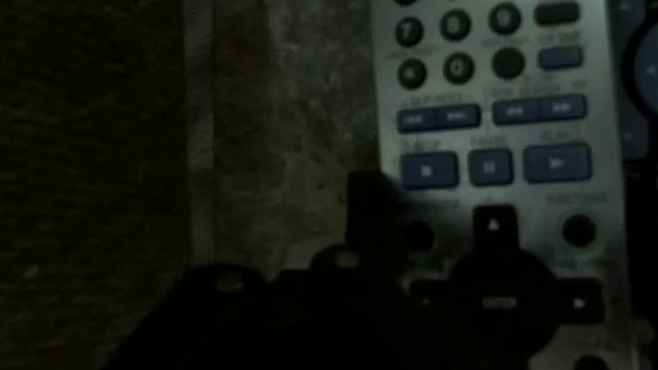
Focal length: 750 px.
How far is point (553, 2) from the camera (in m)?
0.152
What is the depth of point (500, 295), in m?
0.152
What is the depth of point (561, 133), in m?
0.151
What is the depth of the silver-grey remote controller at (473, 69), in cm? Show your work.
Physical span ≈ 4.8 cm
Edges: (375, 78), (611, 58)
Span in pixels = √((611 - 375)² + (78 - 58)²) = 237 px
Depth = focal length × physical span / span in pixels = 750 × 4.8 / 237 = 15.2 cm
